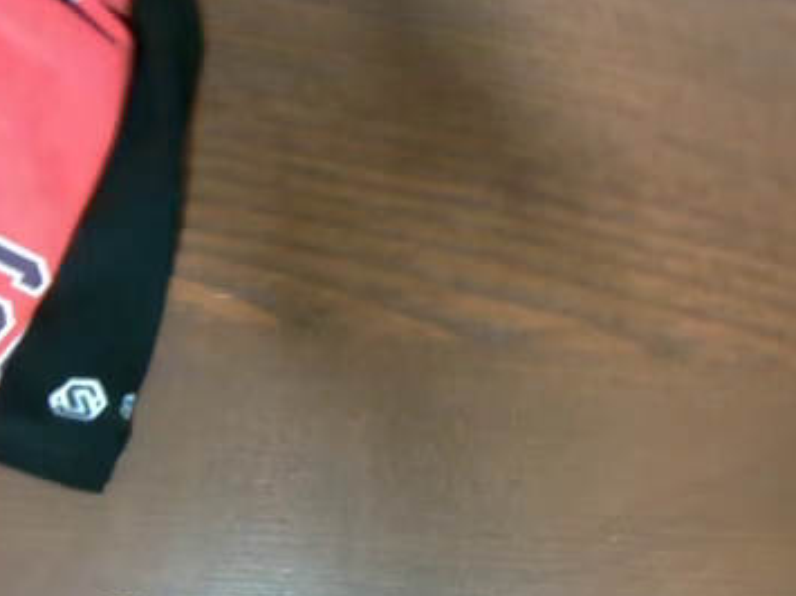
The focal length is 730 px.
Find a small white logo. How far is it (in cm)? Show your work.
Location: (79, 399)
Edge pixels: (50, 398), (106, 398)
Size in the image = 106 - 50 = 56 px
Actual size ~ 2.0 cm
Depth = focal length * actual size / size in the image = 730 * 2.0 / 56 = 26.1 cm
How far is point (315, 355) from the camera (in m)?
0.30
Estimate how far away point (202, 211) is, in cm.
29.5
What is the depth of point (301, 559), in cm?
29.2
